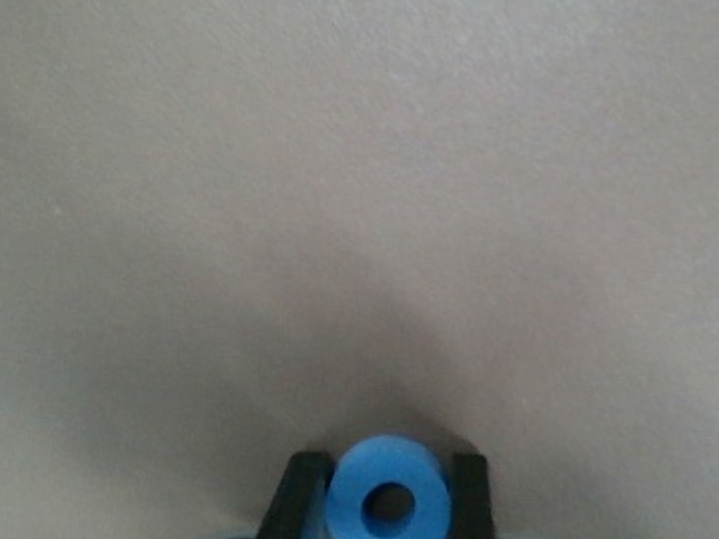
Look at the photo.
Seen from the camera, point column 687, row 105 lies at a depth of 14.5 cm.
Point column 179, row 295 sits 16.1 cm from the camera.
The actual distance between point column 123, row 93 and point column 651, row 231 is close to 10.8 cm.
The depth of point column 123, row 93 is 15.6 cm.
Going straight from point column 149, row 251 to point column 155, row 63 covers 3.7 cm.
